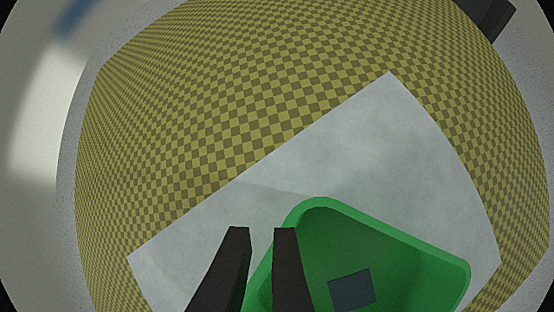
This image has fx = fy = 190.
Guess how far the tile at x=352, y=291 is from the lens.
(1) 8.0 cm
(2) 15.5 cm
(2)

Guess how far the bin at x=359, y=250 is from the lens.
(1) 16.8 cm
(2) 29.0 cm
(1)

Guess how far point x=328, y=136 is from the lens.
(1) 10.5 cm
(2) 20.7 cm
(2)

